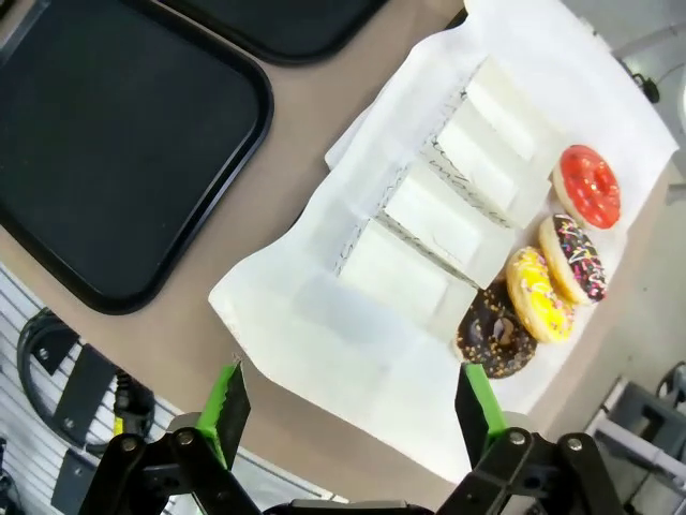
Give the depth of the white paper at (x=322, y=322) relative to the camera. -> Around 26.0 centimetres.
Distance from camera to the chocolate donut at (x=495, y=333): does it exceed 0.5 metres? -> no
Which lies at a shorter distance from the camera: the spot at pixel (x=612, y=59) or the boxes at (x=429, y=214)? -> The boxes at (x=429, y=214), by the look of it.
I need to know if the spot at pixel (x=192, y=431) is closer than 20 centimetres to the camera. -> yes
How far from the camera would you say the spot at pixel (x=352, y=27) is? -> It's 25.9 centimetres away.
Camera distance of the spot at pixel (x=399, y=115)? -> About 25.0 centimetres from the camera.
